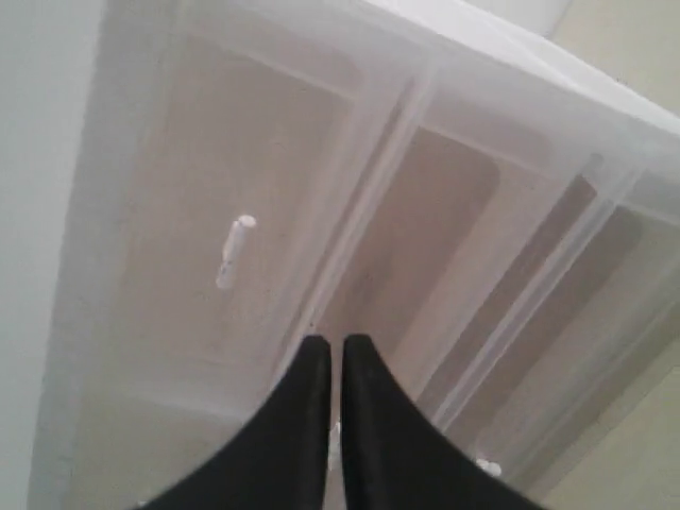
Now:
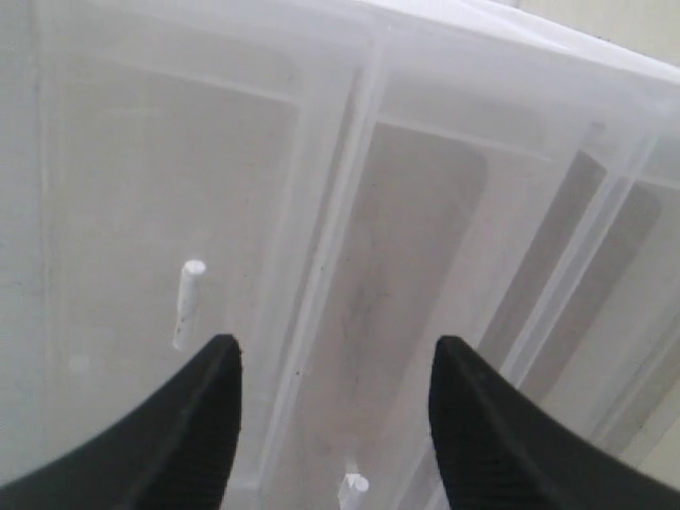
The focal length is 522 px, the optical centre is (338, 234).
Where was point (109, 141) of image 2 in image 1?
[204, 109]
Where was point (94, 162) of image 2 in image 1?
[188, 123]
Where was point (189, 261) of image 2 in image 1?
[242, 215]
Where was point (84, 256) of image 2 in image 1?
[163, 199]
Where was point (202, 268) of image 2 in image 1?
[253, 222]
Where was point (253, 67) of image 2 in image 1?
[329, 67]
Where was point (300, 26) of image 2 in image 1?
[372, 41]
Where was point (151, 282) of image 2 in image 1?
[210, 229]
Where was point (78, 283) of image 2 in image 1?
[152, 220]
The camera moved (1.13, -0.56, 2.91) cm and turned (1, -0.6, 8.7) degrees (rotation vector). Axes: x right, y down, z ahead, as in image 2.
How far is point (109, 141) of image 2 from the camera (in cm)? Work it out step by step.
Same point in image 1: (204, 109)
Lens distortion: small
Without the rotation = (204, 109) rotated by (-1, 0.6, -8.7) degrees = (194, 140)
Disparity in x = 194 − 109 = 85 px
Pixels from centre = 194 − 338 = -144 px
Depth = (focal length × move right − pixels from centre × move ahead) ÷ disparity = (522 × 1.13 − (-144) × 2.91) ÷ 85 = (589.86 − (-419.04)) ÷ 85 = 1008.9 ÷ 85 = 11.9 cm
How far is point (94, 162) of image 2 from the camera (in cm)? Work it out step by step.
Same point in image 1: (188, 123)
Lens distortion: small
Without the rotation = (188, 123) rotated by (-1, 0.6, -8.7) degrees = (180, 156)
Disparity in x = 180 − 94 = 86 px
Pixels from centre = 180 − 338 = -158 px
Depth = (focal length × move right − pixels from centre × move ahead) ÷ disparity = (522 × 1.13 − (-158) × 2.91) ÷ 86 = (589.86 − (-459.78)) ÷ 86 = 1049.64 ÷ 86 = 12.2 cm
